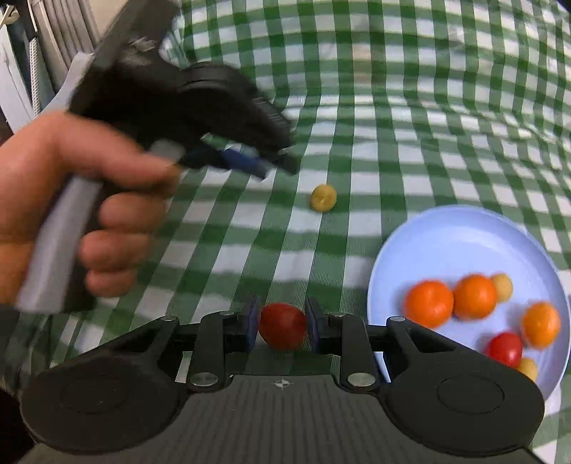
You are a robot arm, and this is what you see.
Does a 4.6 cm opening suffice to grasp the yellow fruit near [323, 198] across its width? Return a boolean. True
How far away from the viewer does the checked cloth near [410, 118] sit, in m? 0.360 m
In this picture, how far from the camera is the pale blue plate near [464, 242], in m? 0.212 m
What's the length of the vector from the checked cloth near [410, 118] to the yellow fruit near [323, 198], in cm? 24.0 cm
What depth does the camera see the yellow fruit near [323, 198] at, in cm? 26.9 cm
